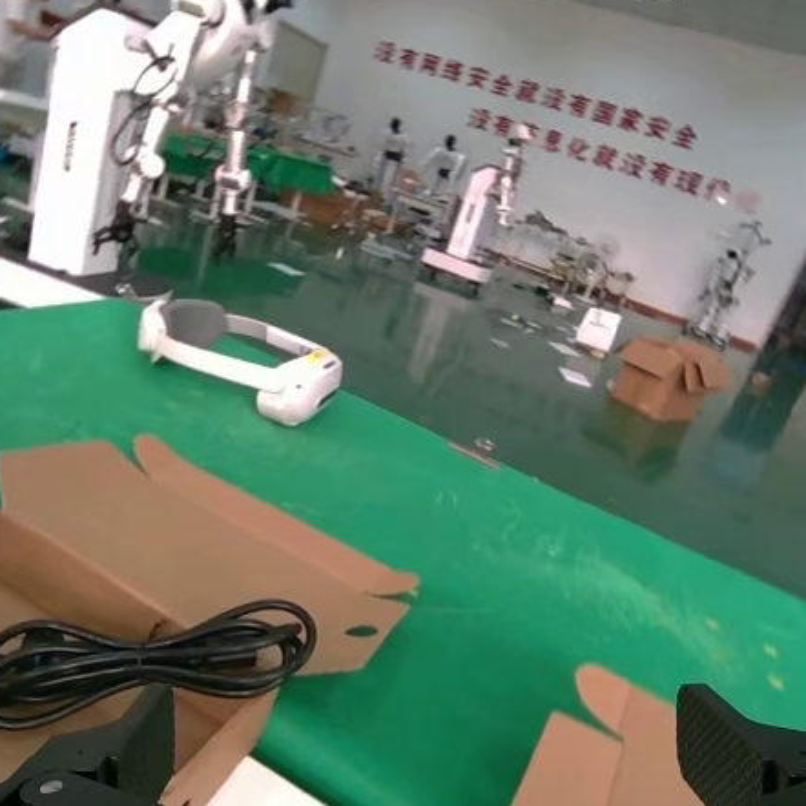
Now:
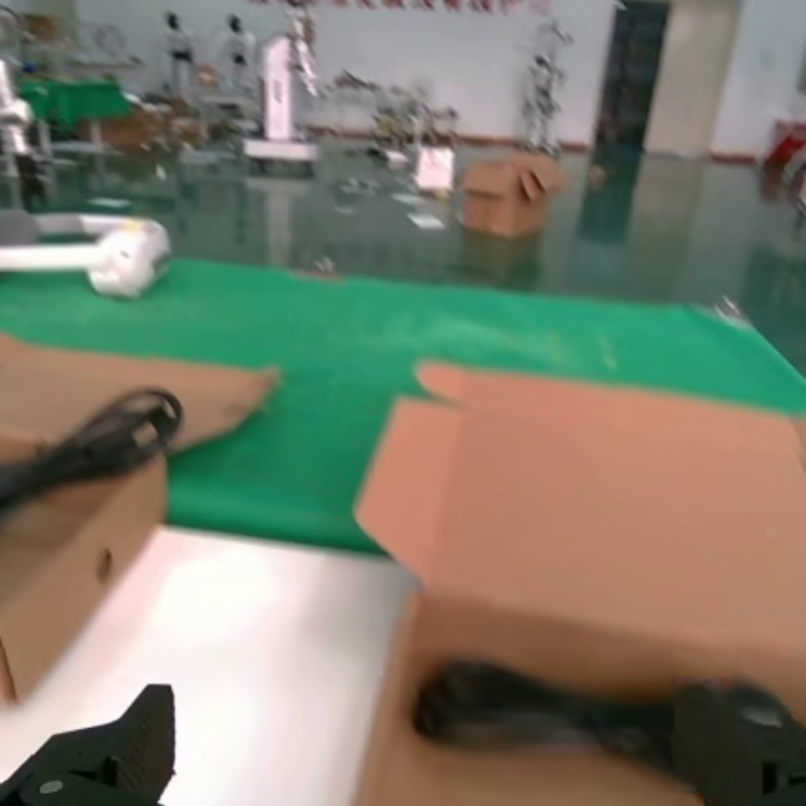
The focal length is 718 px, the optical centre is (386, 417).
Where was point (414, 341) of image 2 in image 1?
[560, 578]
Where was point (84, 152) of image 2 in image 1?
[280, 215]
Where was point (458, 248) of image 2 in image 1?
[598, 414]
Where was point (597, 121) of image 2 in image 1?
[773, 325]
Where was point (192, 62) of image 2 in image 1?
[400, 164]
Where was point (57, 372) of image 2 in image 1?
[197, 504]
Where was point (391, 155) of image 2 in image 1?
[557, 300]
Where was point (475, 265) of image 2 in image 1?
[611, 435]
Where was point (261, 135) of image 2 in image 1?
[442, 247]
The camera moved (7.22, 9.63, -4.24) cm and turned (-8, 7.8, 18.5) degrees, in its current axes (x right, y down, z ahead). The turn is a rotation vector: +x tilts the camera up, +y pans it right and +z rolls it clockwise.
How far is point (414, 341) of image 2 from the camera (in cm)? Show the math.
Same point in image 1: (560, 578)
Lens distortion: small
Without the rotation = (560, 578) rotated by (8, -7.8, -18.5) degrees = (483, 429)
Disparity in y = 429 − 341 = 88 px
Pixels from centre = 429 − 417 = 12 px
Depth = (focal length × move down − pixels from centre × move ahead) / disparity = (718 × 9.63 − 12 × (-4.24)) / 88 = (6914.34 − (-50.88)) / 88 = 6965.22 / 88 = 79.2 cm
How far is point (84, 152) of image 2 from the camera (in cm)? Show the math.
Same point in image 1: (280, 215)
Lens distortion: small
Without the rotation = (280, 215) rotated by (8, -7.8, -18.5) degrees = (90, 159)
Disparity in y = 159 − 152 = 7 px, too small to triangulate
Estimated depth ≈ 603.9 cm
